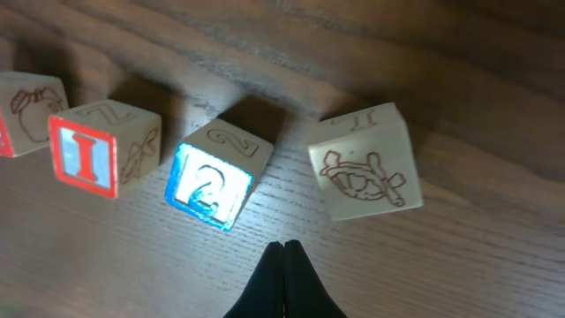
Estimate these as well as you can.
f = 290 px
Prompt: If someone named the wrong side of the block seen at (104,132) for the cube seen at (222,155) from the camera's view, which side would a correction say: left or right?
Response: Right.

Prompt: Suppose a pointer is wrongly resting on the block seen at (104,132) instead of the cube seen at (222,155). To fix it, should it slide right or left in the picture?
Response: Right.

